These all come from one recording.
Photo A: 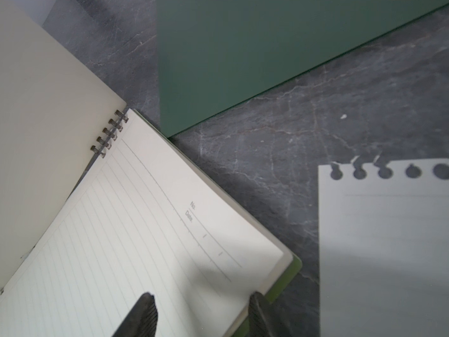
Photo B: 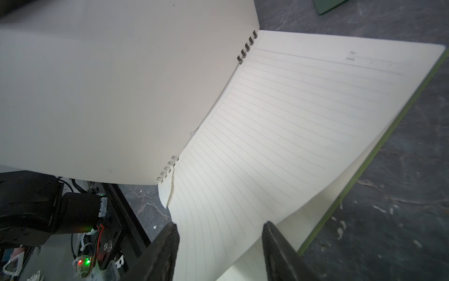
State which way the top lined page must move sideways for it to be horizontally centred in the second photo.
left
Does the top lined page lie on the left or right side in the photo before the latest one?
left
